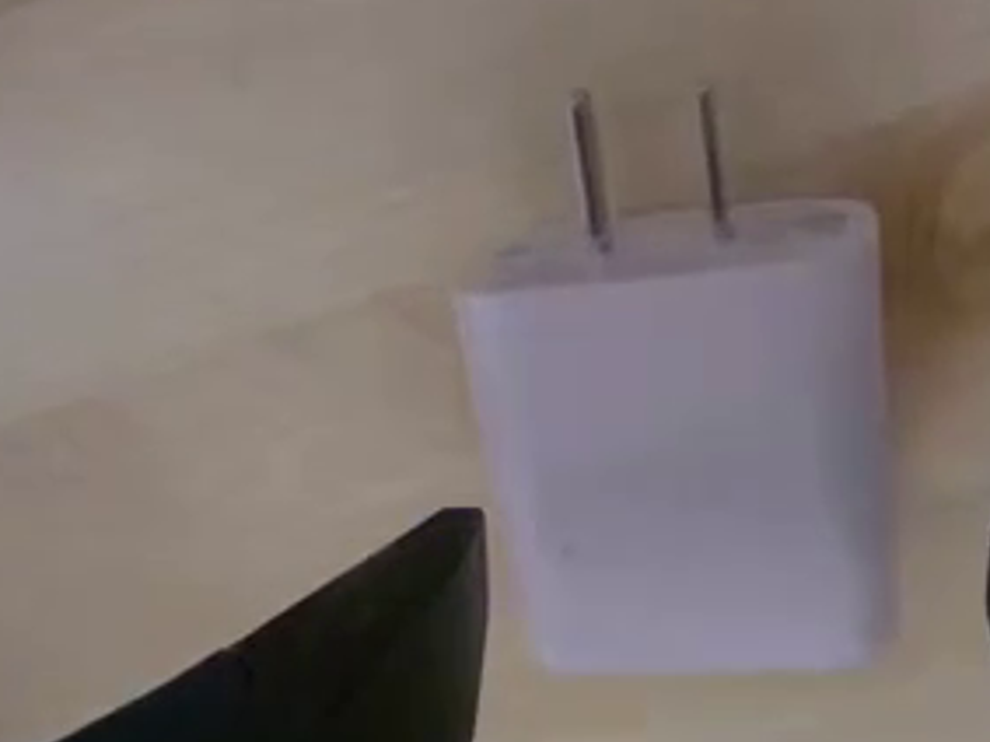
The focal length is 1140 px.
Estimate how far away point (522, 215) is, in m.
0.129
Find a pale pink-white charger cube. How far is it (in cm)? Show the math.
Pixel: (690, 442)
Endpoints: (469, 388), (885, 376)
Size in the image = √((885 - 469)² + (388 - 376)²) = 416 px
Actual size ≈ 4.0 cm
Distance from the camera = focal length × actual size / size in the image = 1140 × 4.0 / 416 = 11.0 cm
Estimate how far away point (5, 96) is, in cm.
13.3
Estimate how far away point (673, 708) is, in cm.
14.8
